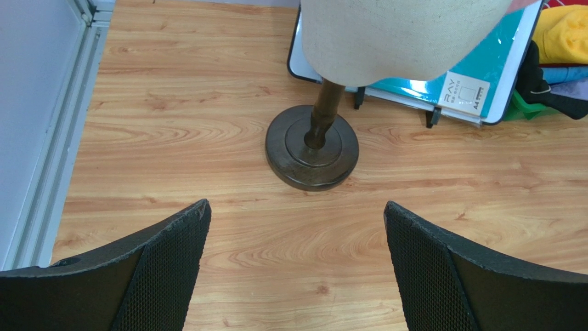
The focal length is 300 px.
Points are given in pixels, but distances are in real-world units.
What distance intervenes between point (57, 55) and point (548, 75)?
934 millimetres

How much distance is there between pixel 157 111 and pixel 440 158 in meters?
0.499

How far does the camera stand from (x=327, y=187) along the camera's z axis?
46.5cm

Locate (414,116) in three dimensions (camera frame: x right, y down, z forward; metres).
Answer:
(0.224, -0.101, 0.573)

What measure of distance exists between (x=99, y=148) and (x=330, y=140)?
1.177 feet

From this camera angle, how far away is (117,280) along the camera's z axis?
7.3 centimetres

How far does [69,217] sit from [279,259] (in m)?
0.292

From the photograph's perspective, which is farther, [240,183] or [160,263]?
[240,183]

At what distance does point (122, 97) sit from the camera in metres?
0.497

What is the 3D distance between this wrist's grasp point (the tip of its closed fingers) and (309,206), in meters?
0.313

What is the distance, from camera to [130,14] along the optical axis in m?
0.583

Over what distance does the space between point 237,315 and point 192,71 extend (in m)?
0.416

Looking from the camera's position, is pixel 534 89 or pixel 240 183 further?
pixel 534 89

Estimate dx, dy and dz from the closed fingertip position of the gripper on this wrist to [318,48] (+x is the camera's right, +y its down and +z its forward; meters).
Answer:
(0.019, -0.131, 0.130)

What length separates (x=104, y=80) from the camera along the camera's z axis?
50.6cm

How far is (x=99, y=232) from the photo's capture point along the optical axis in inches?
15.67

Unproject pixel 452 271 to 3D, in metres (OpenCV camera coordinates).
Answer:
(0.043, 0.029, 0.083)

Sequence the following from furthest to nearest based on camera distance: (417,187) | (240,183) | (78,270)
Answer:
(417,187), (240,183), (78,270)

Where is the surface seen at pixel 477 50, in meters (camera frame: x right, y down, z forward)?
(0.309, -0.203, 0.510)

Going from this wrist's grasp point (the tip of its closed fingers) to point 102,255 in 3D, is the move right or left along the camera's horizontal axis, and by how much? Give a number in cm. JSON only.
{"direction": "left", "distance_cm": 5.3}

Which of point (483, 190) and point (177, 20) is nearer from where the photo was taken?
point (483, 190)

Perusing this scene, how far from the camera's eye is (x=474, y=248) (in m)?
0.088

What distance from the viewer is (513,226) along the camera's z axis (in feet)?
1.629

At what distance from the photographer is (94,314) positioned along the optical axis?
0.214 feet

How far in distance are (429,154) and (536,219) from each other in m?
0.210

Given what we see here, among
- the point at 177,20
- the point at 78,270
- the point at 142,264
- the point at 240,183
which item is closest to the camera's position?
the point at 78,270

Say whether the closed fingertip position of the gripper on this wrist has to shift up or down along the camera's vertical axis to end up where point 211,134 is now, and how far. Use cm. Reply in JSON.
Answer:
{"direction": "up", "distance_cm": 7.5}
